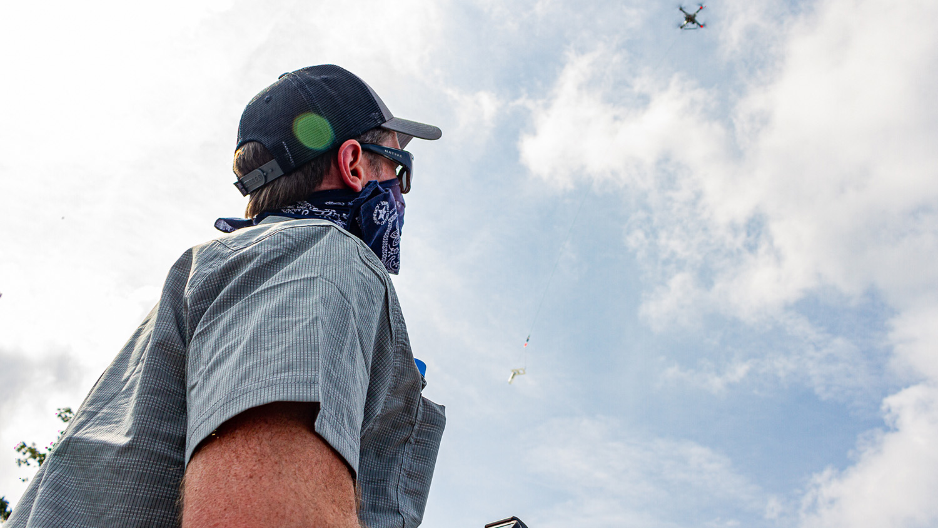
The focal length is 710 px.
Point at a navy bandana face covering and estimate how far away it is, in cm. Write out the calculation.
Location: (350, 215)
Opposite edges: (219, 219), (403, 221)
Span in pixels = √((403 − 219)² + (221 − 219)²) = 184 px
Physical span ≈ 20.5 cm
Distance = focal length × physical span ÷ span in pixels = 710 × 20.5 ÷ 184 = 79.1 cm
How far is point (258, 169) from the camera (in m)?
0.82
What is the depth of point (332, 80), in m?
0.88
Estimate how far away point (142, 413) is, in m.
0.52
